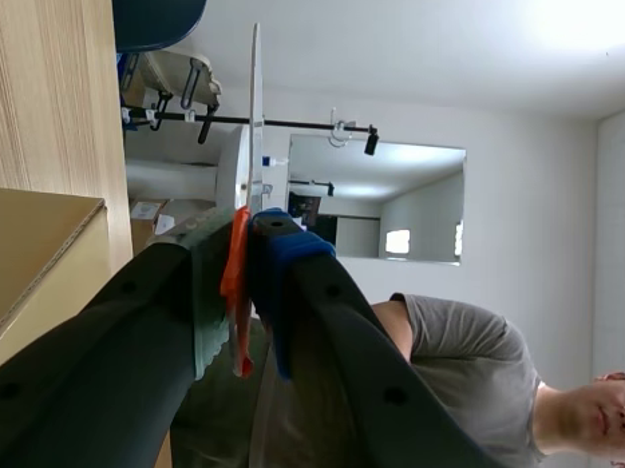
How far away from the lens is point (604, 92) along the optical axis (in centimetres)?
221.4

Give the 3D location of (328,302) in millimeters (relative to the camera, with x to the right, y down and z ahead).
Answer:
(3, 11, 89)

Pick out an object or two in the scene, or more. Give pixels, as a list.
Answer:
- white disc paddle (257,121)

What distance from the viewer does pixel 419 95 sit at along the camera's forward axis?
2418mm

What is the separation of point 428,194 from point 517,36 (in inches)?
43.47

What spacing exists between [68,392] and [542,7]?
6.160 feet

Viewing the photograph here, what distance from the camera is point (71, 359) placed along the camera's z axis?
0.226 ft

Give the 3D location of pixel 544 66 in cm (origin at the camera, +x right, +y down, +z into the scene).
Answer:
(89.7, -65.3, 201.8)

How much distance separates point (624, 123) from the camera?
2358 mm

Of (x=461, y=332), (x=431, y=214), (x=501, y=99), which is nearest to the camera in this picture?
(x=461, y=332)

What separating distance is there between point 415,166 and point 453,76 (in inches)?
23.91

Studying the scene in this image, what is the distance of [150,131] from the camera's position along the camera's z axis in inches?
96.23

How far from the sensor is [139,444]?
82 mm

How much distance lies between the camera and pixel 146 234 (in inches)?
82.54

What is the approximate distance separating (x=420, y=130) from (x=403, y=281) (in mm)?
738

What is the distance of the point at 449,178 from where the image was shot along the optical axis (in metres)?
2.677

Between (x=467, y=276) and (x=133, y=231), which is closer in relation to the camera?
(x=133, y=231)

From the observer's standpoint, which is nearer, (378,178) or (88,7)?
(88,7)
